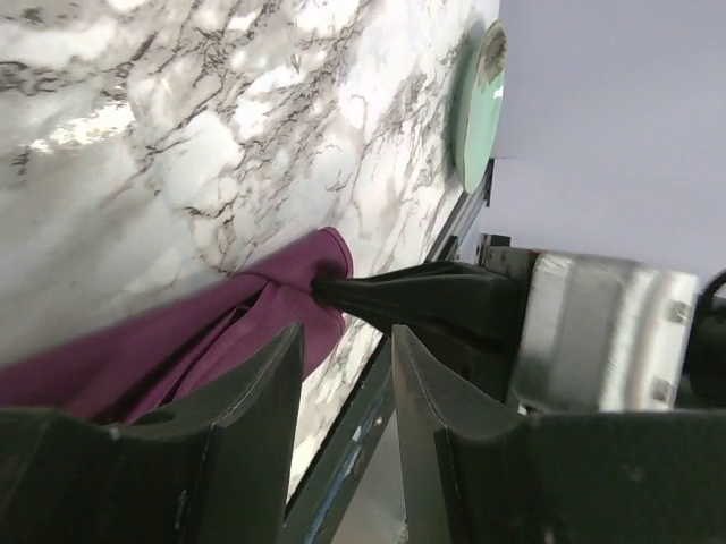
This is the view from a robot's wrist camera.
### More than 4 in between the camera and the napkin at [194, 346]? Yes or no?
yes

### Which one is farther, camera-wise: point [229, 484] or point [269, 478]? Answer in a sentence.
Of the pair point [229, 484] and point [269, 478], the one farther out is point [269, 478].

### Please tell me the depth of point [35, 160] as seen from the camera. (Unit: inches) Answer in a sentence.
Point [35, 160] lies at roughly 4.7 in from the camera.

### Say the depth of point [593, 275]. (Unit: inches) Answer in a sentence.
The distance between the lens and point [593, 275] is 4.2 in.

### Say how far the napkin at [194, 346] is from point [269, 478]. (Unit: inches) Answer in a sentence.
The 3D distance between the napkin at [194, 346] and point [269, 478] comes to 4.2 in.

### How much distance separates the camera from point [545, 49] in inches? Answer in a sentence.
Point [545, 49] sits 24.3 in from the camera.

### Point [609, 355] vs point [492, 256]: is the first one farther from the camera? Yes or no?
no

